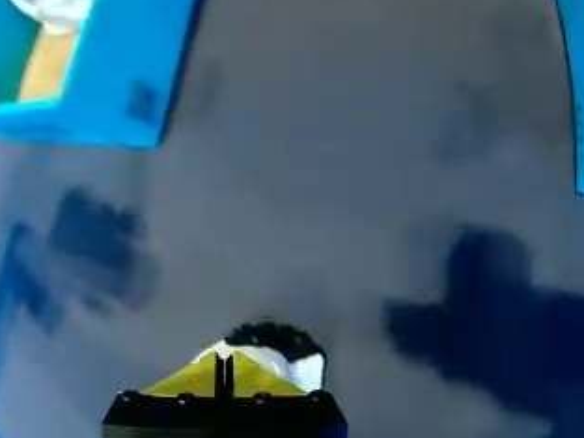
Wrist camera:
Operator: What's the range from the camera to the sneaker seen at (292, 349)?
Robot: 30.4 centimetres
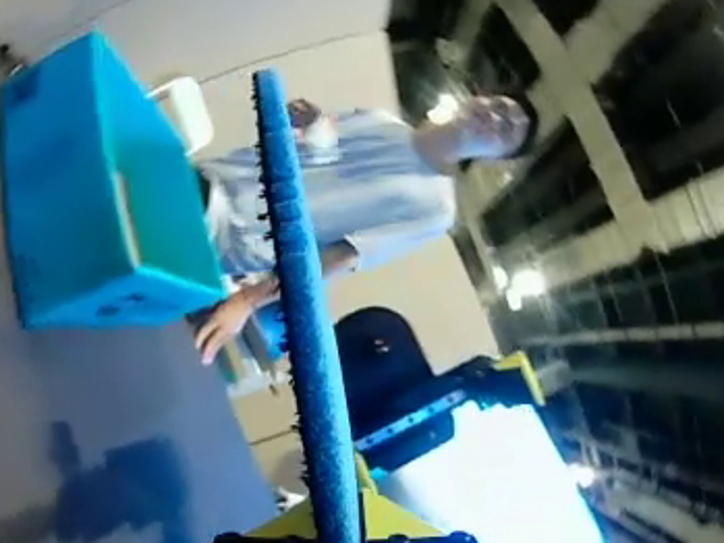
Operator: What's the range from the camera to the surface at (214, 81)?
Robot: 228.1 centimetres
